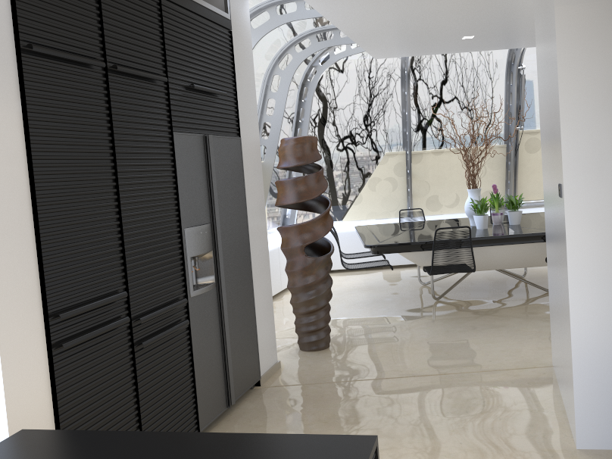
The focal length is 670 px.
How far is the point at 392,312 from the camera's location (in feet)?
23.1

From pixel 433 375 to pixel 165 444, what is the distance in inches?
135

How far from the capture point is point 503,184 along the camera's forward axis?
10.2 meters

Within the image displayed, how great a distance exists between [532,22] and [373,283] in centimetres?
379

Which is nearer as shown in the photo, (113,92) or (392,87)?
(113,92)

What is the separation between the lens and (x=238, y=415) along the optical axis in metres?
4.35

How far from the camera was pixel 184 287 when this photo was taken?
385 cm

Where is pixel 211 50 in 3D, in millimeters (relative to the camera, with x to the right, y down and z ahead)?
(-613, -1166, 4376)

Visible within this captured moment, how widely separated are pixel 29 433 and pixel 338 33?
6.94 m

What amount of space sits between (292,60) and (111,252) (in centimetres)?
558

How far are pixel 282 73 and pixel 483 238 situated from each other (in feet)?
11.0

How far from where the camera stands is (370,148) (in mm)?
10120

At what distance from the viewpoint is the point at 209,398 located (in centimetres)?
408

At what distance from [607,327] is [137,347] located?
234 centimetres

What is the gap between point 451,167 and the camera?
10156 millimetres

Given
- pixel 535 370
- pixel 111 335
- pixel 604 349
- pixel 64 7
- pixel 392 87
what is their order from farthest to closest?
1. pixel 392 87
2. pixel 535 370
3. pixel 604 349
4. pixel 111 335
5. pixel 64 7

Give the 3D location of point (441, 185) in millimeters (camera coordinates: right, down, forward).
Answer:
(2079, -681, 10261)

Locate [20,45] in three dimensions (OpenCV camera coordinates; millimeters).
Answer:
(-1105, -715, 2627)

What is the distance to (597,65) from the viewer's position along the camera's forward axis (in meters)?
3.22

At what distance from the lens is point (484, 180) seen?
10.2m

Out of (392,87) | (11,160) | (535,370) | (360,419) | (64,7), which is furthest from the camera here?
(392,87)

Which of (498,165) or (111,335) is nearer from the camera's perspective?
(111,335)

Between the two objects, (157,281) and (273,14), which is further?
(273,14)
